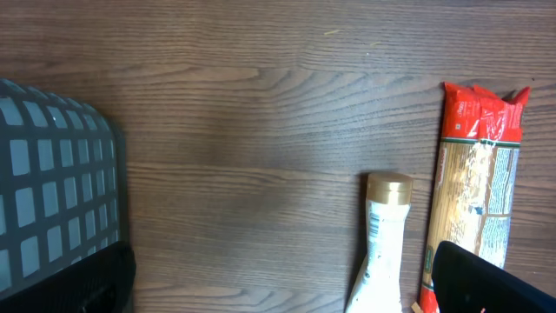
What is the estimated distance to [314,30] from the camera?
34.7 cm

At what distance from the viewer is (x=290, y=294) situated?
376mm

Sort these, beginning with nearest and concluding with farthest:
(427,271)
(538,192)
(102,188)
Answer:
(427,271) < (102,188) < (538,192)

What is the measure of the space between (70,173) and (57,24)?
23.5cm

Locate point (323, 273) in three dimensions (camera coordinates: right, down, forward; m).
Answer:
(0.058, 0.153, 0.371)

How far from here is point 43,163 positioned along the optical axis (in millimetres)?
222

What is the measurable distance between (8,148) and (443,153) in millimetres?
409

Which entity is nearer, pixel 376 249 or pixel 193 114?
pixel 376 249

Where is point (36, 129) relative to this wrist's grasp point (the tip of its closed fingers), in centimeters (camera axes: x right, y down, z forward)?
(-18.9, -5.5, 12.3)

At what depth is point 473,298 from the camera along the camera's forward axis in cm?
7.1

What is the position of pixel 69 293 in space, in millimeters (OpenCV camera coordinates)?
(-50, 32, 67)

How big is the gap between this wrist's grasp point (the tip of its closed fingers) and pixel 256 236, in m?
0.287

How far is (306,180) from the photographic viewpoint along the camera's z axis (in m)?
0.363

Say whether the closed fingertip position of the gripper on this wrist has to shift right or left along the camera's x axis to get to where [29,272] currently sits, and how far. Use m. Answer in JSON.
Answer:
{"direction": "left", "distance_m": 0.182}

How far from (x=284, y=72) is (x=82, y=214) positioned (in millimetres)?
266

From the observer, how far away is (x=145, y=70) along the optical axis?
1.181 ft

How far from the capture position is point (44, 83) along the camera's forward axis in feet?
1.203

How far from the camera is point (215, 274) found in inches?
14.89

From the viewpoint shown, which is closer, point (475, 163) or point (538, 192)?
point (475, 163)

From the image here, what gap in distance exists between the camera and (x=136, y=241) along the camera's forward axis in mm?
379

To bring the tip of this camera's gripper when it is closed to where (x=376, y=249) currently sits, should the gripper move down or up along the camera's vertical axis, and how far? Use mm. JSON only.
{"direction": "down", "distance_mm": 69}

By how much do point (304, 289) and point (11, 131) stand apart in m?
0.344

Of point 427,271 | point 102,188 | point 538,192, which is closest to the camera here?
point 427,271

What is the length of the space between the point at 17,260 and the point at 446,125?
0.420 metres

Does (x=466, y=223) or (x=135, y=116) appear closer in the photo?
(x=466, y=223)

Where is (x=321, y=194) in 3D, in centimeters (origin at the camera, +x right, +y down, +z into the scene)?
(5.4, 4.8, 36.3)

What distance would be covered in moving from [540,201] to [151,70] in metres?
0.520
